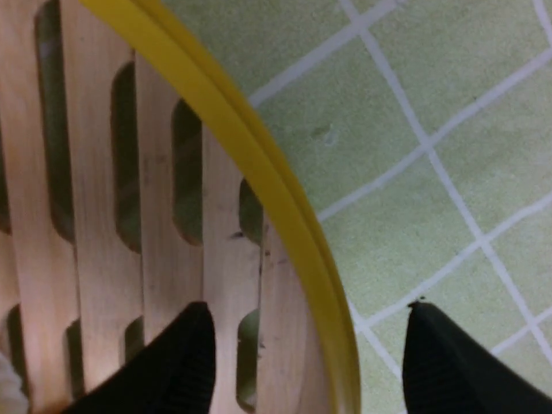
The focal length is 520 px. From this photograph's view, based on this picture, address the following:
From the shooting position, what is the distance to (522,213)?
158 mm

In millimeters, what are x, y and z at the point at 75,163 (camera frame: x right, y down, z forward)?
(-46, -10, 121)

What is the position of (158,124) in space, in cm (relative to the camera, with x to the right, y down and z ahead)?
(-2.6, -1.9, 11.9)

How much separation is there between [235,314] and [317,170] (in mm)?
46

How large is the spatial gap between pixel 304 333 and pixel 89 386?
57 mm

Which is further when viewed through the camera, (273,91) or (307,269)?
(273,91)

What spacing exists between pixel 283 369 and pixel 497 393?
2.68 inches

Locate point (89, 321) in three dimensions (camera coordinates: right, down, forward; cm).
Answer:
(-4.6, 2.8, 13.1)

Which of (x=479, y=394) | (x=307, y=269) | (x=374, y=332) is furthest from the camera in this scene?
(x=374, y=332)

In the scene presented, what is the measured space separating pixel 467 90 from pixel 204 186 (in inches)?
3.09

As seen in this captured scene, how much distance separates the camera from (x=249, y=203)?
0.127 m

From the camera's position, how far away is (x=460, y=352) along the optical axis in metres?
0.090

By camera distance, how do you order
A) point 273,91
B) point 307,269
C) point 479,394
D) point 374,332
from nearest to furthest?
point 479,394
point 307,269
point 273,91
point 374,332

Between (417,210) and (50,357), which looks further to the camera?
(417,210)

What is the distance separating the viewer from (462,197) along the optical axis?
154mm

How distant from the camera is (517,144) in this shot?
0.151 meters

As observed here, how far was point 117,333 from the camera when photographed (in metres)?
0.132

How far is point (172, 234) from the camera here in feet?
0.415

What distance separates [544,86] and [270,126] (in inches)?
3.14

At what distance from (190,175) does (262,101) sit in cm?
2.8

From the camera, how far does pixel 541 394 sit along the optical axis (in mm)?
78

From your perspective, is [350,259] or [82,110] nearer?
[82,110]

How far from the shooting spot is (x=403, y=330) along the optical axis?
165mm
